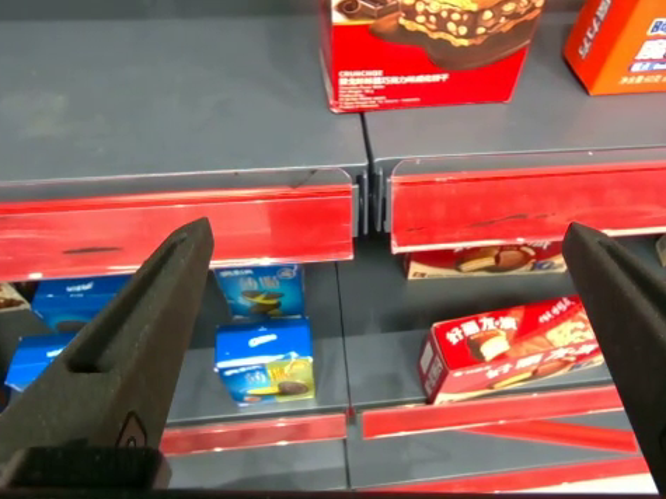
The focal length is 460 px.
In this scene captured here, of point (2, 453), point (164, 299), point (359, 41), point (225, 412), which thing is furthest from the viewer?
point (225, 412)

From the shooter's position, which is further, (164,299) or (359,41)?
(359,41)

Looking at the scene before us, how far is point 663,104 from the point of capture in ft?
0.80

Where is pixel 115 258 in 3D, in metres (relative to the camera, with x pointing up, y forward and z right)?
(-0.005, 0.234, -0.109)

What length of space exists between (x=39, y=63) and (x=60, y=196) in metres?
0.11

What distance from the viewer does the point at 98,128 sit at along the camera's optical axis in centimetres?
24.5

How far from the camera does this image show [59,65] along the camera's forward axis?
0.27 meters

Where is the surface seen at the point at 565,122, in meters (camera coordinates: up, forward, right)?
(0.069, 0.238, 0.126)

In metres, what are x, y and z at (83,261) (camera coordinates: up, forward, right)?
(-0.006, 0.234, -0.125)

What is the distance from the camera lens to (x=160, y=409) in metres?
0.09

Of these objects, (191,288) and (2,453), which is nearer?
(2,453)

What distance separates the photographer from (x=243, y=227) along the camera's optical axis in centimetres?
23.1

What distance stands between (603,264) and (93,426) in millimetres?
105

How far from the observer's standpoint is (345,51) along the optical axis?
0.714 feet

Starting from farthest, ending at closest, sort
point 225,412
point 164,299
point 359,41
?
point 225,412, point 359,41, point 164,299

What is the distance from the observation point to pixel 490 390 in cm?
56.2

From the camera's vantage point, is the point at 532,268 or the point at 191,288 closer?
the point at 191,288

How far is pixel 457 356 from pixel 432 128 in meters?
0.33

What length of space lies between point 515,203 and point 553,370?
415 millimetres

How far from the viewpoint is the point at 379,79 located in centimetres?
23.1

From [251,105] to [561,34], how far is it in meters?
0.20

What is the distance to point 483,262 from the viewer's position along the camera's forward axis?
2.133ft

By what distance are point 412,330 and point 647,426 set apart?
21.91 inches
